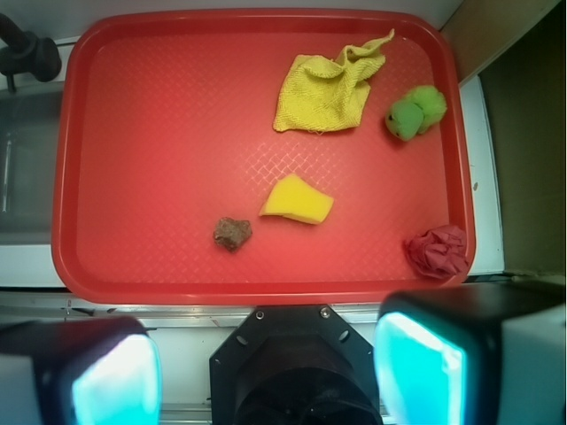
What's the distance to the rumpled yellow cloth from the camera position?
0.285 m.
is there a red tray here
Yes or no?
Yes.
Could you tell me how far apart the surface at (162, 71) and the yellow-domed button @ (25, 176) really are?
I don't see any yellow-domed button in this image.
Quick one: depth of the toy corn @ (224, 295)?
I don't see a toy corn.
At which pixel can you see the green animal, and how far away, in meters?
(416, 112), 0.272 m
